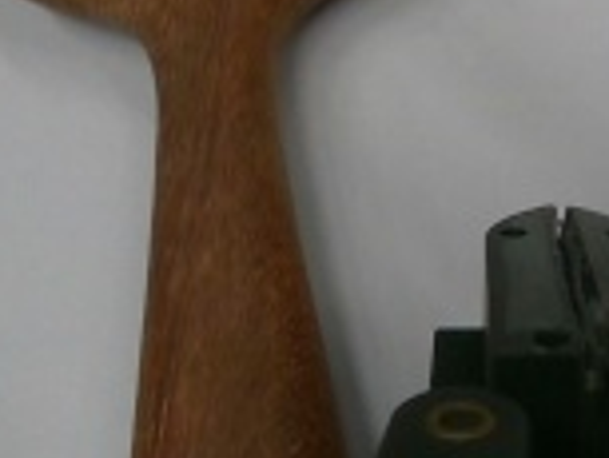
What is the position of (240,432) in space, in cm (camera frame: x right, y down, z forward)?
(-0.7, 2.5, 11.1)

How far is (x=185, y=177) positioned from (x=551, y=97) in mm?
59

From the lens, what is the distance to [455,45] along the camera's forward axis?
14.4 centimetres

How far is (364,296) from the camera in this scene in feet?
0.43

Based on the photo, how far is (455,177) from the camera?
5.35 inches

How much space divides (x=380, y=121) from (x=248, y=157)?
0.087 feet

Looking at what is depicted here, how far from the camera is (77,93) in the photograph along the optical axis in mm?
154

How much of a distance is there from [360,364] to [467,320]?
0.02 m

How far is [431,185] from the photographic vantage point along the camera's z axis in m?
0.14

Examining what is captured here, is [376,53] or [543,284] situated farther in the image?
[376,53]

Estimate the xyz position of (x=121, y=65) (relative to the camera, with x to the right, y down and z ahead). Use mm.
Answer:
(-30, -27, 154)

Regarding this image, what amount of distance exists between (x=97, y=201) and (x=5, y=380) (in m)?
0.03

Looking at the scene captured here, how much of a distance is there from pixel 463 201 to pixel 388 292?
0.74 inches

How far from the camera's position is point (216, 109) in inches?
5.08

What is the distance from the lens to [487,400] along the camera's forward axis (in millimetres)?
72

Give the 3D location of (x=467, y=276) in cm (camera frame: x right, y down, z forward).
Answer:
(2.5, 0.7, 13.0)

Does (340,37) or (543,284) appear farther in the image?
(340,37)

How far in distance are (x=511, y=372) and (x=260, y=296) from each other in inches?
1.92

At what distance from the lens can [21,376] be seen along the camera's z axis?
0.14 meters

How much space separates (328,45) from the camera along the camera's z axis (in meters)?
0.15
